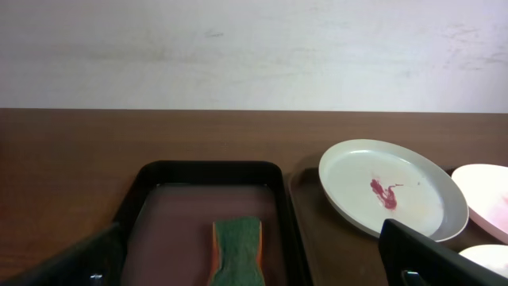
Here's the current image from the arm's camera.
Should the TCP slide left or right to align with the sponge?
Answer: I'd say left.
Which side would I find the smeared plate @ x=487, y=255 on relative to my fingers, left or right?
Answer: Going by the photo, right.
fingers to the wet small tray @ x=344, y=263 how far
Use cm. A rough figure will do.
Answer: About 22 cm straight-line.
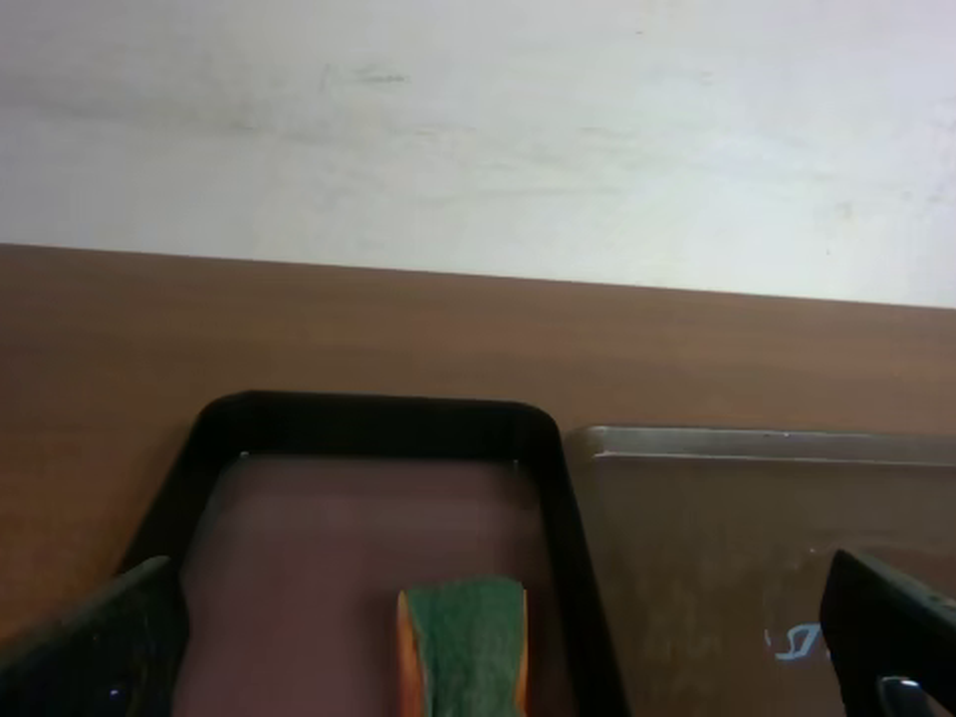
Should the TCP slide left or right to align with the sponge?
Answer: I'd say left.
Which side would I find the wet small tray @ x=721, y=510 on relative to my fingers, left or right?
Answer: Going by the photo, right.
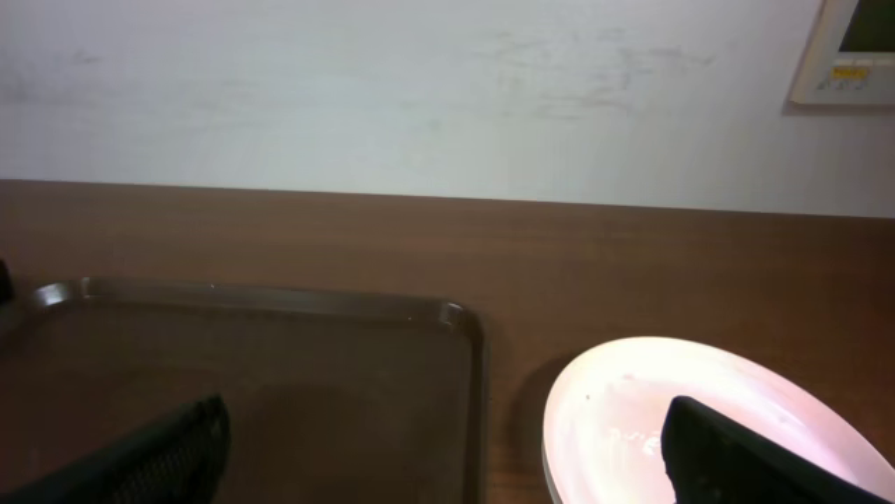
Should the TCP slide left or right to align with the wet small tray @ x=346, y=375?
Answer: I'd say left.
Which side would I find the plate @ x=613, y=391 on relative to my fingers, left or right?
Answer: Going by the photo, right.
